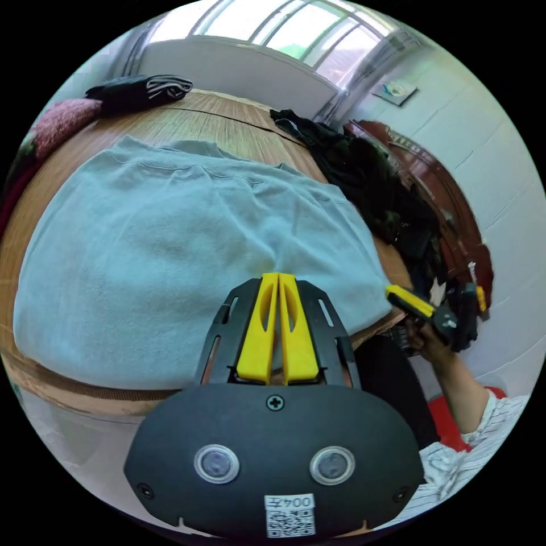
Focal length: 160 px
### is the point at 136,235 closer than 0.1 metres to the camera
no

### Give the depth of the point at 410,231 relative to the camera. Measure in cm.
Estimated at 72.8 centimetres.

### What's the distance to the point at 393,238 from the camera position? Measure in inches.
26.9 inches from the camera.

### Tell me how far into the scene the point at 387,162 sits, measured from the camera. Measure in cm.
57.7 centimetres.

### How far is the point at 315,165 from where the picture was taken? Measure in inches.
Roughly 25.7 inches from the viewpoint.

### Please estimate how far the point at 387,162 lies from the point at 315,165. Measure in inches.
They're about 15.6 inches apart.

